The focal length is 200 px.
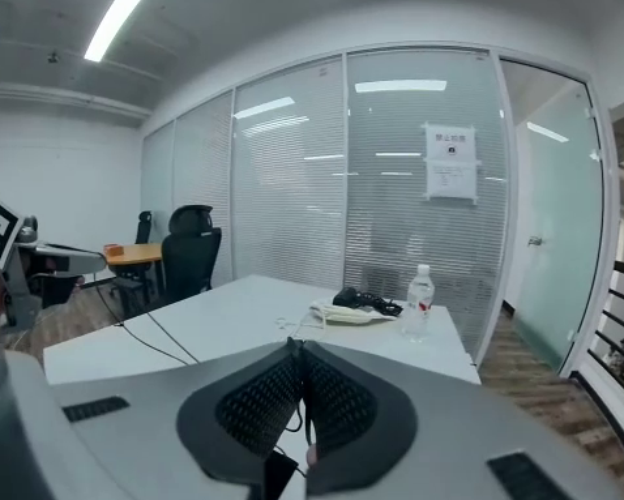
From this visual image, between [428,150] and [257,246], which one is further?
[257,246]

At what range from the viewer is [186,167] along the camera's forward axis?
6.496ft

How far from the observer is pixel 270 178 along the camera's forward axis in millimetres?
1550

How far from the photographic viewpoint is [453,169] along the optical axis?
40.98 inches

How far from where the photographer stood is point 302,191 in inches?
57.50

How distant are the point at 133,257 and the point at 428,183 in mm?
2346

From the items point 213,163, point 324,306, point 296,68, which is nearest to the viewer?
point 324,306

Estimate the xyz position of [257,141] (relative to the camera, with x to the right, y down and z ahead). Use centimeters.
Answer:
(-46.6, -94.3, 154.7)

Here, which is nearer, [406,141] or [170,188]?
[406,141]

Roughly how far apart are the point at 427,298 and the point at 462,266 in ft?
3.037

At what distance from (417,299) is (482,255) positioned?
0.999 metres

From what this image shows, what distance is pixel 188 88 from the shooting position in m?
1.819

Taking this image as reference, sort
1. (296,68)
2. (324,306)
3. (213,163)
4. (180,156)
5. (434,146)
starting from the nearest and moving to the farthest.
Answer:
1. (324,306)
2. (434,146)
3. (296,68)
4. (213,163)
5. (180,156)

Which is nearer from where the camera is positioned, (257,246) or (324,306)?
(324,306)

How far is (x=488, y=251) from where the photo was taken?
40.90 inches

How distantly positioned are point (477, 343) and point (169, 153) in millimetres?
3802

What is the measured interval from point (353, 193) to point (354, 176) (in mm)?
117

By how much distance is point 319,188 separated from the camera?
1.405 meters

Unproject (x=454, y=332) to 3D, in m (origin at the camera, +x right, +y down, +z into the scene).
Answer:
(0.476, 0.272, 0.549)

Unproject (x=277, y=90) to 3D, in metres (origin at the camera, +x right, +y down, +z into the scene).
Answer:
(-0.288, -1.373, 1.407)

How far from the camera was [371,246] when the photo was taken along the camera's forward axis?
133.0 centimetres

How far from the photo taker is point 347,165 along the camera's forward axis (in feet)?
4.257

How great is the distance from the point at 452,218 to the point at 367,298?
876mm
